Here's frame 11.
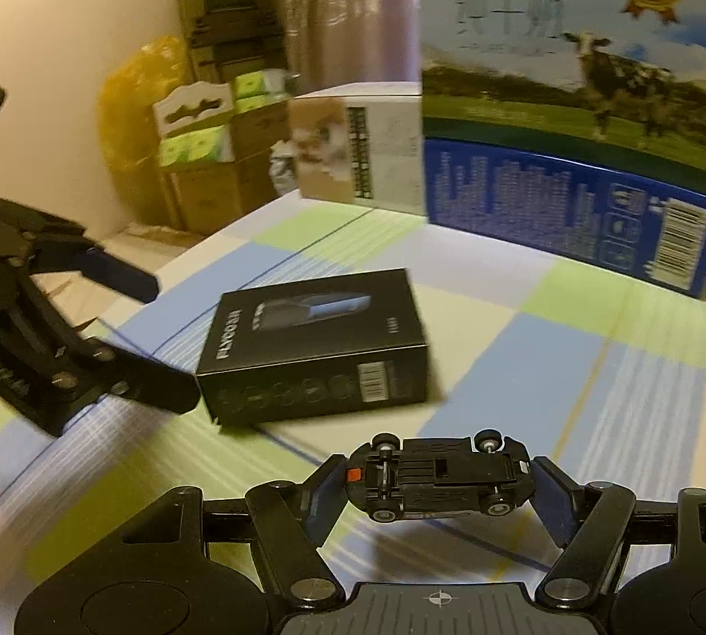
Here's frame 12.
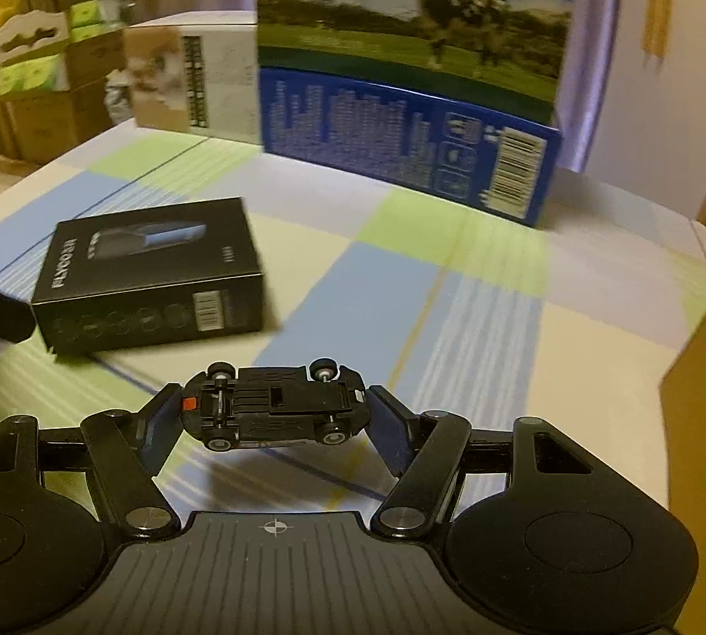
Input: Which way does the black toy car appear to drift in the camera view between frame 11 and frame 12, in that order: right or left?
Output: left
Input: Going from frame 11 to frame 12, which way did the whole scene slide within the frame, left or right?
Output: left
